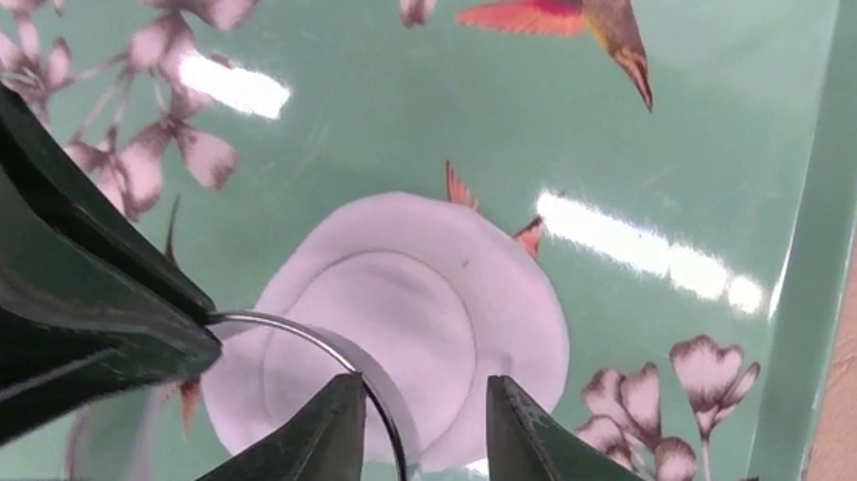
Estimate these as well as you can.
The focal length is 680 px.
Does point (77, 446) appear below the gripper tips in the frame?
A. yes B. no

A

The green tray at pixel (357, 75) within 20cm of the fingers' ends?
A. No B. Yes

B

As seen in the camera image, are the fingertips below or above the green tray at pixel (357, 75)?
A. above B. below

B

